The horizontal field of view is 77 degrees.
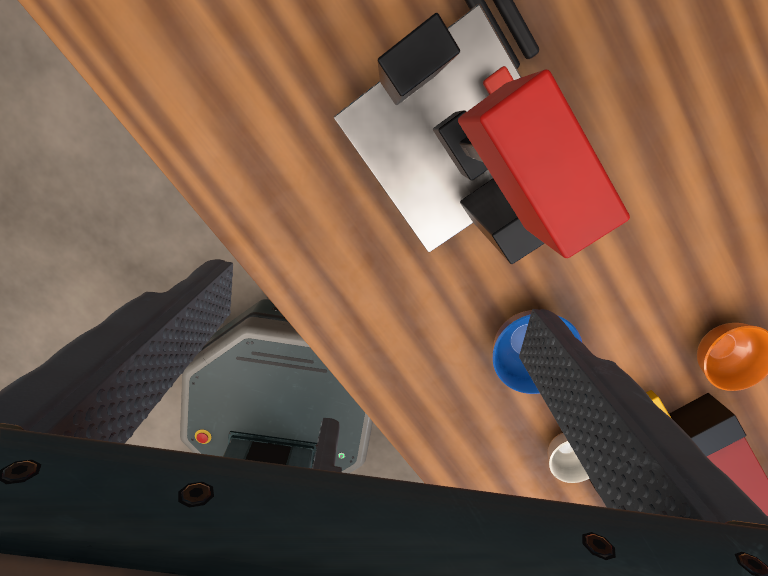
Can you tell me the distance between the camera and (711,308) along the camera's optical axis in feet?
2.033

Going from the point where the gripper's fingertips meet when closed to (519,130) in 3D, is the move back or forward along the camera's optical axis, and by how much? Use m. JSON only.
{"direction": "back", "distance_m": 0.029}

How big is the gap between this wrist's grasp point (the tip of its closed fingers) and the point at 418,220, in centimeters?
33.8

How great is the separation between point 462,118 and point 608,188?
0.239 feet

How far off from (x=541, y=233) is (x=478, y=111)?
0.059 metres

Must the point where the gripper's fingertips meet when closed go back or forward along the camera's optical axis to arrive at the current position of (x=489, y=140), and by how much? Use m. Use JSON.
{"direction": "back", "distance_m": 0.022}

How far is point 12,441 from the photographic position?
0.232 ft

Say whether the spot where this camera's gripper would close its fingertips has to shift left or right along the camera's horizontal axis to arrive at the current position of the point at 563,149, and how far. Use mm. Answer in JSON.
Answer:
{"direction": "right", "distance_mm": 69}

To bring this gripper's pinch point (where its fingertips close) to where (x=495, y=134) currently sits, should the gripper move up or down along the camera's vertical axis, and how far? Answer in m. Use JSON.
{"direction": "up", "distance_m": 0.068}

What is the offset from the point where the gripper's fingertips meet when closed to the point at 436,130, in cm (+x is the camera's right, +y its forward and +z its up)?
(4.5, 18.7, 14.0)

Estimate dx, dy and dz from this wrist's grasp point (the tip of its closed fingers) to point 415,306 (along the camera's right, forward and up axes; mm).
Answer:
(42, 412, -14)

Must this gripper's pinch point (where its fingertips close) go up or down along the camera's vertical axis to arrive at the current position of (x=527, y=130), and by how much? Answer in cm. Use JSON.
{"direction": "up", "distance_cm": 6.9}

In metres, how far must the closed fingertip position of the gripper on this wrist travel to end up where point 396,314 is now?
0.416

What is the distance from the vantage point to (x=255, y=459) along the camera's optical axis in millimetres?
1296

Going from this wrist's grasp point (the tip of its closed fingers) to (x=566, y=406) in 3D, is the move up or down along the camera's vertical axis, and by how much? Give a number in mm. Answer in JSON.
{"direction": "down", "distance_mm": 30}

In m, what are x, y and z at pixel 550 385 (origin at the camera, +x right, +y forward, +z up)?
(0.062, 0.177, -0.036)

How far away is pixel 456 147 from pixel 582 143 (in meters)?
0.211

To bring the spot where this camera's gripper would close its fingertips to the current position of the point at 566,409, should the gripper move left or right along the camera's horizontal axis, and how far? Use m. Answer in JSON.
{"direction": "right", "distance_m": 0.062}

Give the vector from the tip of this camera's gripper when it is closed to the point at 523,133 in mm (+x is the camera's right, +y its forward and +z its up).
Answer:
(54, -29, 68)

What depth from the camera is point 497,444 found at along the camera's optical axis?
68.8 cm
